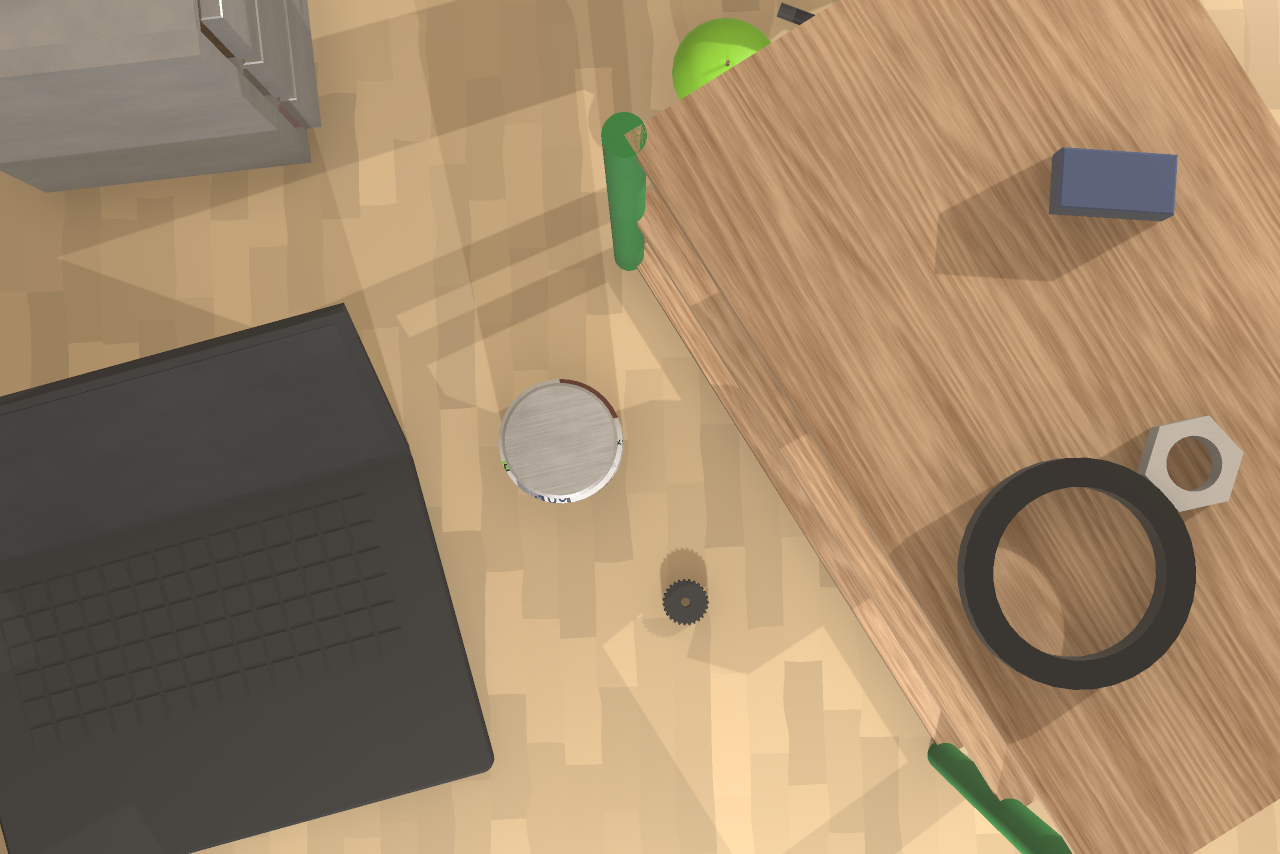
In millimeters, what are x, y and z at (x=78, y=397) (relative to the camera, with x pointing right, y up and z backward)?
(-347, 18, -1590)

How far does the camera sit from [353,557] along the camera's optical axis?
1.764 meters

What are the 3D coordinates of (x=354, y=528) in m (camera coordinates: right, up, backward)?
(-0.196, -0.070, -1.763)

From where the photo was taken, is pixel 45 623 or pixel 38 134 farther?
pixel 45 623

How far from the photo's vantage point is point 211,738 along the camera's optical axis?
1761mm

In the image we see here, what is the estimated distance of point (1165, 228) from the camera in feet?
3.779

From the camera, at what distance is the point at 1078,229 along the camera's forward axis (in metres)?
1.152

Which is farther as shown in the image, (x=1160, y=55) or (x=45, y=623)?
(x=45, y=623)

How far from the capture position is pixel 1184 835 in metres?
1.146

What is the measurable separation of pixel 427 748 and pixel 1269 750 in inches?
29.57

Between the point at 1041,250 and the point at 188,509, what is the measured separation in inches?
31.08

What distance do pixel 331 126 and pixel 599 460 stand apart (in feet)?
1.076

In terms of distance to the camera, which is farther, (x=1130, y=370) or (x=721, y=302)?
(x=721, y=302)

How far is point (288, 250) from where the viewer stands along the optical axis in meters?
1.780

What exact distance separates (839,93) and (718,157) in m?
0.061

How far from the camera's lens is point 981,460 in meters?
1.150

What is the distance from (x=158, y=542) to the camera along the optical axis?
5.786 feet
